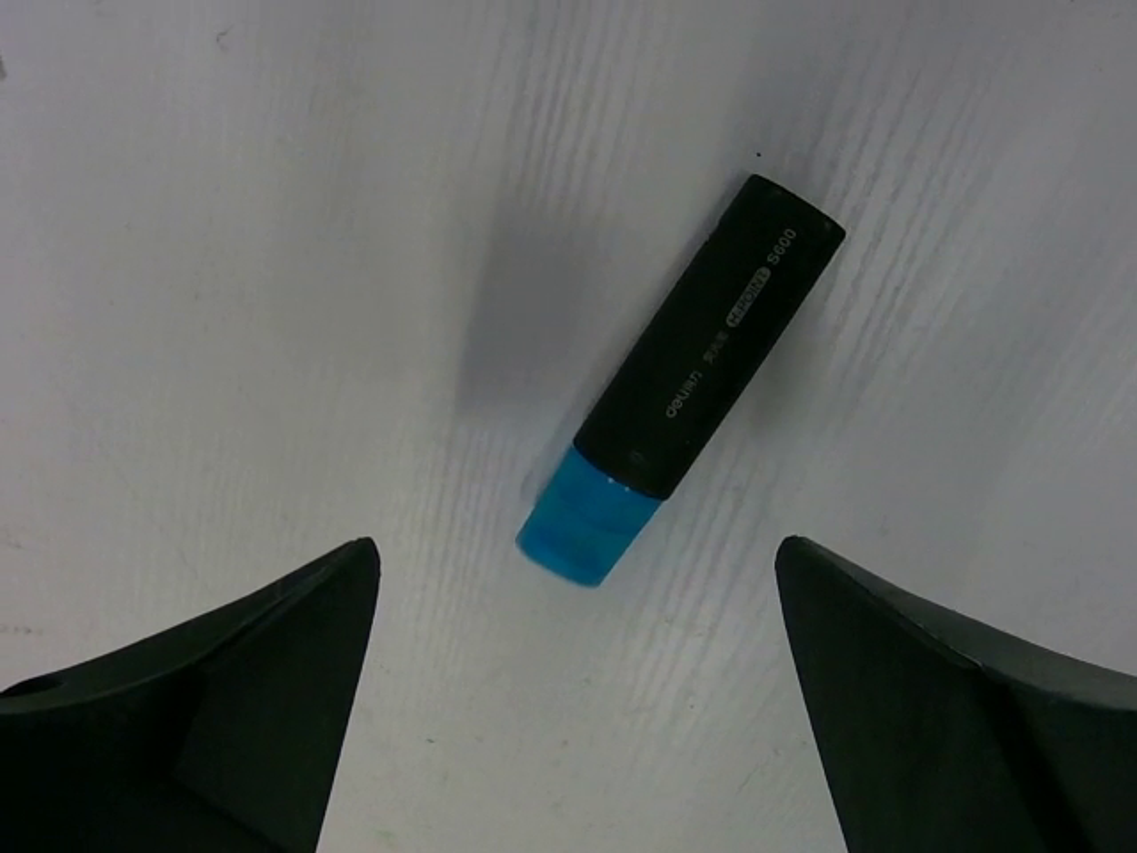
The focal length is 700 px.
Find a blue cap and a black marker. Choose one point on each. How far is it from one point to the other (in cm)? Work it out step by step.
Blue cap: pixel (587, 519), depth ≈ 17.0 cm
Black marker: pixel (729, 310), depth ≈ 15.0 cm
Gap across the image ≈ 5.6 cm
Depth gap = 17.0 - 15.0 = 2.0 cm
Straight-line distance = √(gap across the image² + depth gap²) = √(5.6² + 2.0²) = 5.9 cm
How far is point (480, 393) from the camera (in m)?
0.179
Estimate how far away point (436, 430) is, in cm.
18.4
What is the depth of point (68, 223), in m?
0.174
